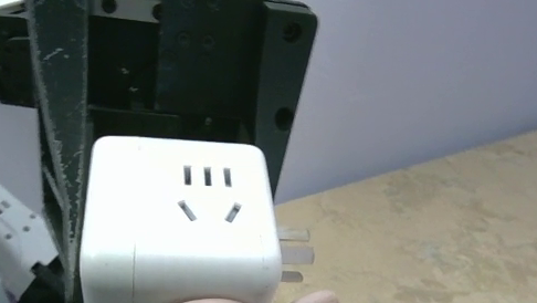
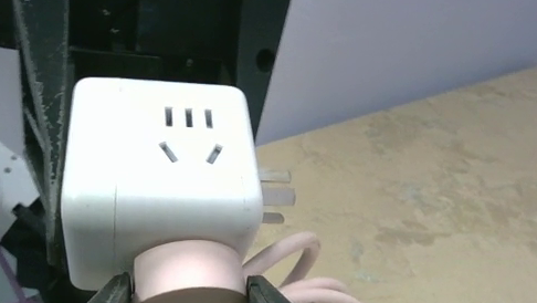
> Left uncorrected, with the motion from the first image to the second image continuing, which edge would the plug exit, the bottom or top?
top
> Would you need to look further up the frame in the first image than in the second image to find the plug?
no
